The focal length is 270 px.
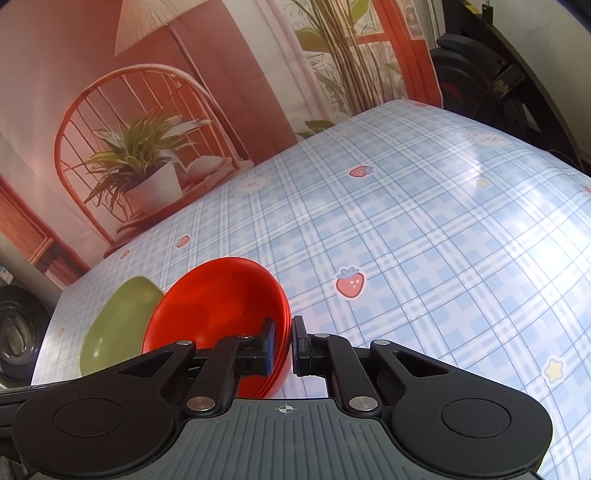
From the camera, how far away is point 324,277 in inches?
9.60

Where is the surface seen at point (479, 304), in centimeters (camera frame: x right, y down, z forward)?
(14.1, 3.4, 16.1)

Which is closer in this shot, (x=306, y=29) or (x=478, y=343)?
(x=478, y=343)

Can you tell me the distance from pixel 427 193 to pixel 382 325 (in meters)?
0.149

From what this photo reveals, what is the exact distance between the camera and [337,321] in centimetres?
21.0

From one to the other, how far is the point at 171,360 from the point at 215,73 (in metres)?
0.545

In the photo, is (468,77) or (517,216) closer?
(517,216)

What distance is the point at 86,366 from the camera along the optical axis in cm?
24.4

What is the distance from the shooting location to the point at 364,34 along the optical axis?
0.419 meters

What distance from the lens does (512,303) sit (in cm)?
14.7

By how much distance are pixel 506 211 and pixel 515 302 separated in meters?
0.097

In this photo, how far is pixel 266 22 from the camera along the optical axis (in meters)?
0.385

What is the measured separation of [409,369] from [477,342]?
0.120 metres

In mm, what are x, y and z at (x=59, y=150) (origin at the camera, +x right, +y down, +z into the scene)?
(-509, -243, 431)

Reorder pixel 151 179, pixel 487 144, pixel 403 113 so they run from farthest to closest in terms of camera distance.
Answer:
pixel 151 179 → pixel 403 113 → pixel 487 144

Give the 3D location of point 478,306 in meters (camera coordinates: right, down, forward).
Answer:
(0.140, 0.035, 0.161)

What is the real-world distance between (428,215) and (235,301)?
0.189 m

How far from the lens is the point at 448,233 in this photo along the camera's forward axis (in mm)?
210

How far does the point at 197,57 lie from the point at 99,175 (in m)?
0.339

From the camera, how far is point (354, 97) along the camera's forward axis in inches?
20.65

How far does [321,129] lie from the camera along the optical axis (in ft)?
1.863

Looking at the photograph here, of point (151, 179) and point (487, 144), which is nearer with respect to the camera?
point (487, 144)

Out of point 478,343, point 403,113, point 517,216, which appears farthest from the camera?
point 403,113
